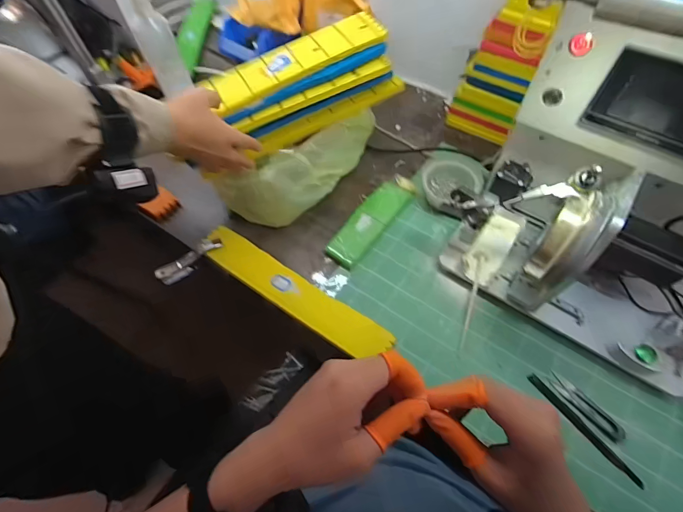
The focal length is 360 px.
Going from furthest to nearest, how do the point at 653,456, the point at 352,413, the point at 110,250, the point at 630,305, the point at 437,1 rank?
1. the point at 110,250
2. the point at 437,1
3. the point at 630,305
4. the point at 653,456
5. the point at 352,413

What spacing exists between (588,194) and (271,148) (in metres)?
0.441

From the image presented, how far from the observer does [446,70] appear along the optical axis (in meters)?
0.732

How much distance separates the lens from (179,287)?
1.201 m

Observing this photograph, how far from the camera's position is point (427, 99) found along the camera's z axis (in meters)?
0.788

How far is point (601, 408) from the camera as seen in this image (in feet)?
1.484

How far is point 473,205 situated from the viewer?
1.550 feet

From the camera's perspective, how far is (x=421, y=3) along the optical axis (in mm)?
675

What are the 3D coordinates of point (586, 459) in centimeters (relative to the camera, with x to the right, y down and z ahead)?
(29.4, 24.4, 42.7)

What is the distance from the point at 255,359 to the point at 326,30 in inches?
41.05

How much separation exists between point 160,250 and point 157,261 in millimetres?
37

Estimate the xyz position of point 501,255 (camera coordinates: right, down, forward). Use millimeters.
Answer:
(241, 0, 538)

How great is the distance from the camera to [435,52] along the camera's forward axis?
2.356 ft

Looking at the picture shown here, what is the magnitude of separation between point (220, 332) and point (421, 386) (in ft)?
3.560

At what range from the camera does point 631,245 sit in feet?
1.454

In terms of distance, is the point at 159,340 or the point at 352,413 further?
the point at 159,340

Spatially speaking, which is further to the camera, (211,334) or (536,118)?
(211,334)

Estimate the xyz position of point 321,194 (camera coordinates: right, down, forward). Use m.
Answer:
(-0.034, -0.103, 0.604)

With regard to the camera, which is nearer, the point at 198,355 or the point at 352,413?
the point at 352,413

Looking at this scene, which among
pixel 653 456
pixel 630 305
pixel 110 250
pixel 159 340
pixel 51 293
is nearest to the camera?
pixel 653 456

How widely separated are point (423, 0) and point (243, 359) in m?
1.135

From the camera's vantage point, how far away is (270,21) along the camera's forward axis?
0.761m

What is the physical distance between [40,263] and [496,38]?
1.093m
